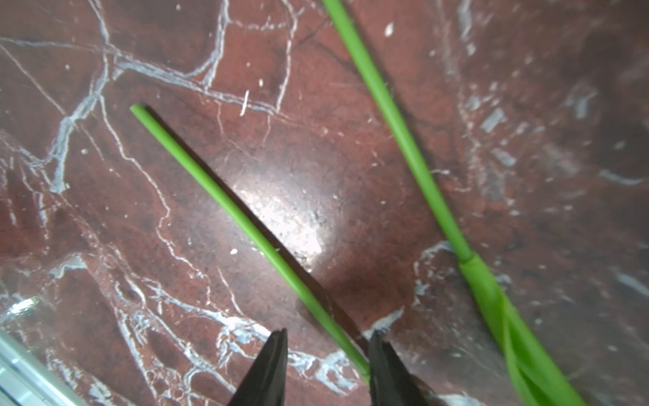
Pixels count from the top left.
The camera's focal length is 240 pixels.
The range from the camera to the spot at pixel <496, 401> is 10 centimeters.
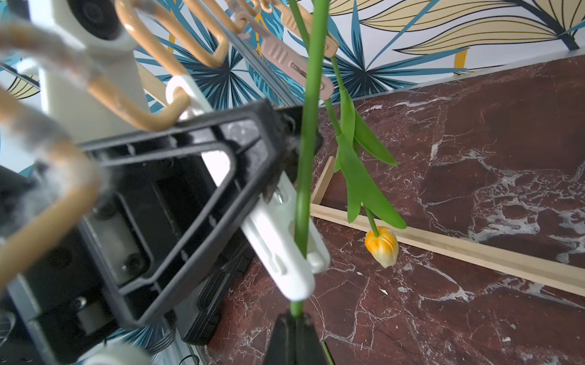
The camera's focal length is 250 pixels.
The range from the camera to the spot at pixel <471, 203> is 36 centimeters.
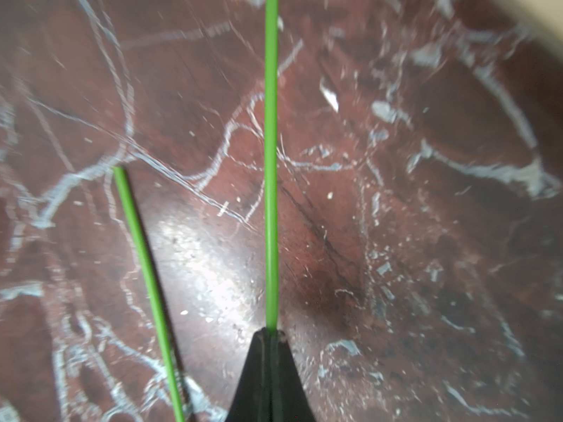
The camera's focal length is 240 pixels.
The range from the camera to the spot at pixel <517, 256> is 12 centimeters.
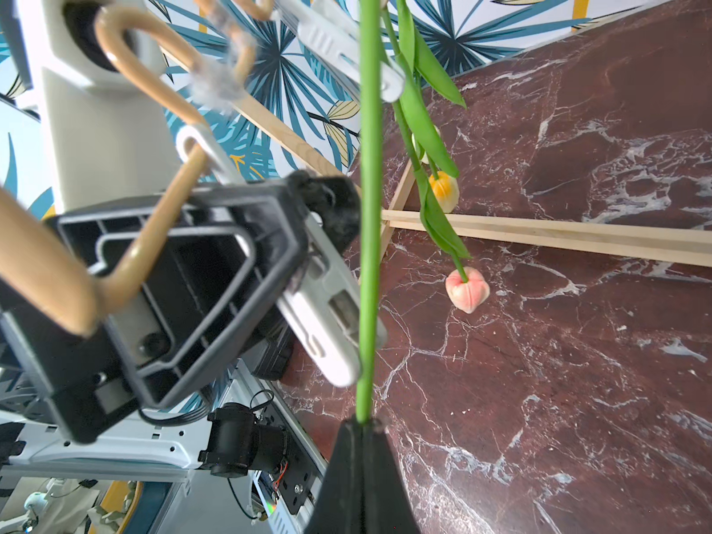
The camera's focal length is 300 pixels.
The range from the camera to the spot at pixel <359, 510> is 6 centimeters.
